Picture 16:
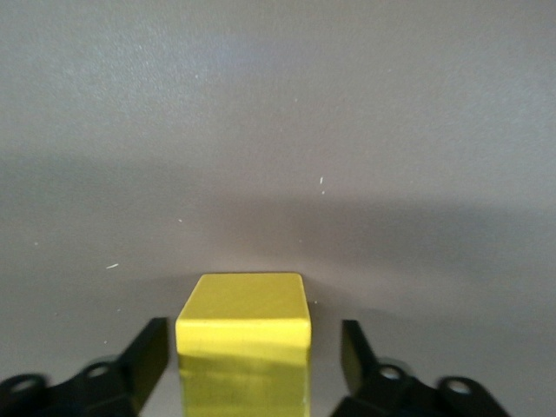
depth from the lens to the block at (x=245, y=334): 12.3 centimeters.
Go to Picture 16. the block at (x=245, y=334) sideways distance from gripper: 0.2 centimeters to the left.
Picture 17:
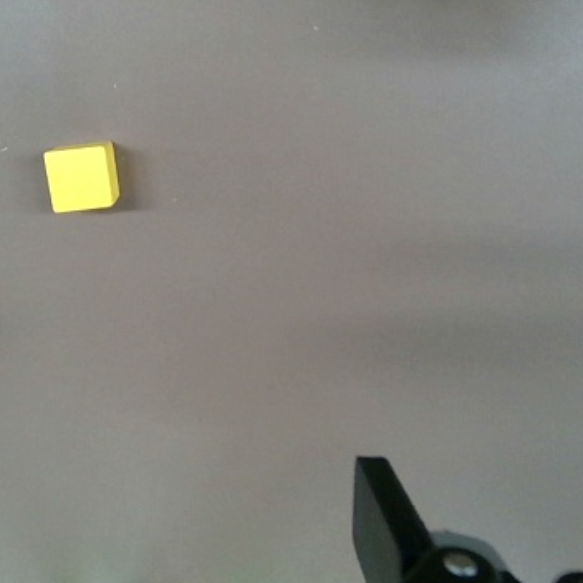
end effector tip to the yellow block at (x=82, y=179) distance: 38.3 centimeters.
